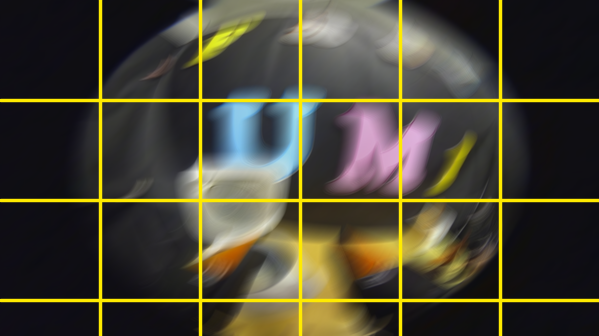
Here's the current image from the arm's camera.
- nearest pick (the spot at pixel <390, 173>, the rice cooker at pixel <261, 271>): the rice cooker at pixel <261, 271>
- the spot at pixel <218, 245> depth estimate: 33.8 cm
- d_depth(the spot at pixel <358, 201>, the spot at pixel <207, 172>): 24.6 cm
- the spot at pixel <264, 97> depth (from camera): 41.8 cm
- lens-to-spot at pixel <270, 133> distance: 46.1 cm
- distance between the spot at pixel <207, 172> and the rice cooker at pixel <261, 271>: 37.0 cm
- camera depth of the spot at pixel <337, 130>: 43.9 cm
